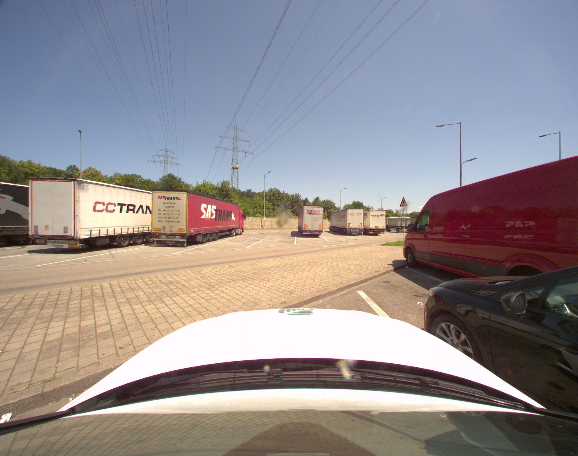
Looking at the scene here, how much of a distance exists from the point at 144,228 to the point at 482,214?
19418 mm

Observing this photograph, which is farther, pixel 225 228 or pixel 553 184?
pixel 225 228

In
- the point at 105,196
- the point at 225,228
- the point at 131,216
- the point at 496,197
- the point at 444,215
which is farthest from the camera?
the point at 225,228

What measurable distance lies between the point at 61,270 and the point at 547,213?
13140 millimetres

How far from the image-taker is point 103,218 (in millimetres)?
12972

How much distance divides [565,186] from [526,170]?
2.39ft

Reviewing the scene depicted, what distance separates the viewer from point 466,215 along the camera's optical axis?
515 cm

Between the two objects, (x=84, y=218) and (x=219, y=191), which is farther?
(x=219, y=191)

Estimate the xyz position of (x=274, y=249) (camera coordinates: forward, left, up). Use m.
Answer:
(14.33, 1.24, -1.51)

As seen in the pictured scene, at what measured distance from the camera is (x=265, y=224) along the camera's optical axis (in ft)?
162

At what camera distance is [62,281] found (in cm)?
597

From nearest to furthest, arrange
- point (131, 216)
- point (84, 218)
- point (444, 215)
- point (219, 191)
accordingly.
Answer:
1. point (444, 215)
2. point (84, 218)
3. point (131, 216)
4. point (219, 191)

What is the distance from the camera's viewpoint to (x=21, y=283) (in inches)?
232

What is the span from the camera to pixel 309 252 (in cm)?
1219

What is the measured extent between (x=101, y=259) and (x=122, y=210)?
511 centimetres

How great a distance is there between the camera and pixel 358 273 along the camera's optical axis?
648 centimetres

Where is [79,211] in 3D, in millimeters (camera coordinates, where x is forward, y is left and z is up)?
(11556, 11422, 794)

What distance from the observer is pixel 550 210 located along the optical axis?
132 inches

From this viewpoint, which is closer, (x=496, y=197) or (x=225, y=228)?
(x=496, y=197)

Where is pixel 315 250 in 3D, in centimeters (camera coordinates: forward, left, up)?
(1360, -140, -145)

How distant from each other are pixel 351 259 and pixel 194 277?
6.08 m

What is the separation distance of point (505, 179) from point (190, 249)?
1519 centimetres

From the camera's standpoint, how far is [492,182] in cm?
451
